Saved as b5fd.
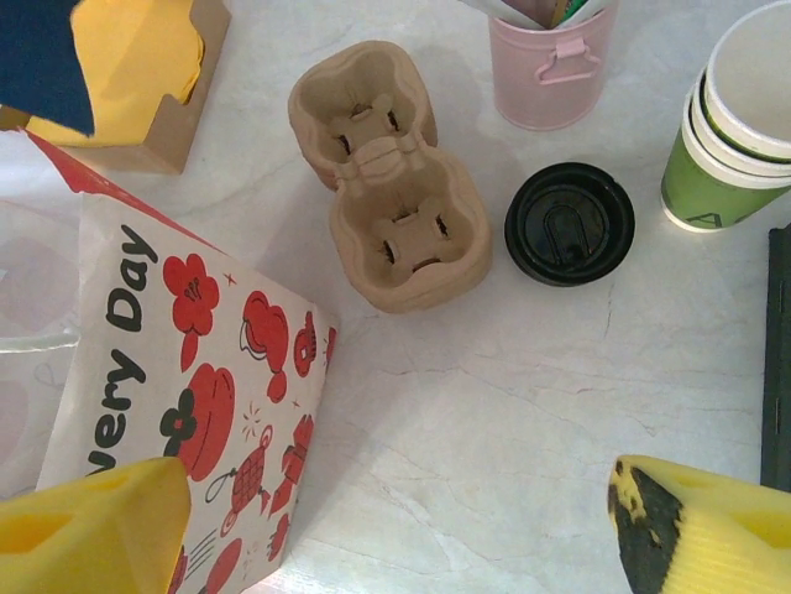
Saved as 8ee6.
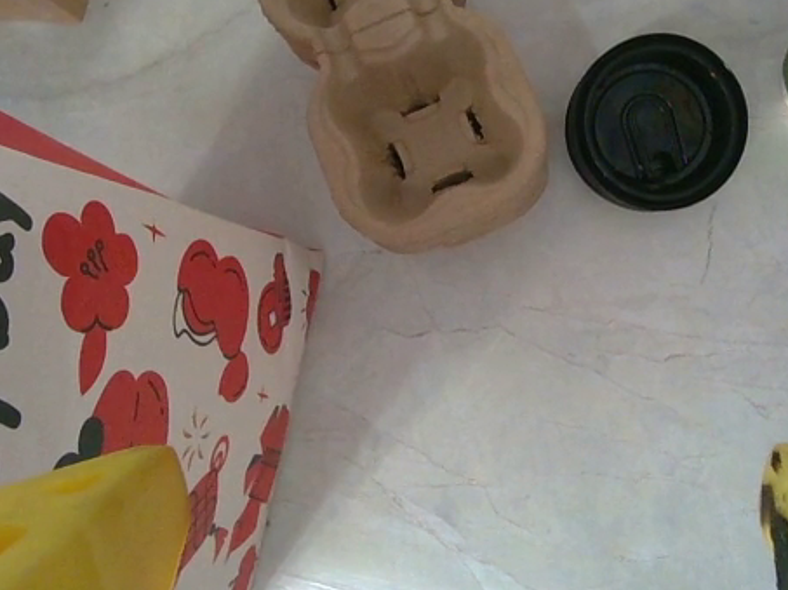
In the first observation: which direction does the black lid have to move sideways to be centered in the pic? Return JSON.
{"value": "left"}
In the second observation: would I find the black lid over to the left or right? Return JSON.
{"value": "right"}
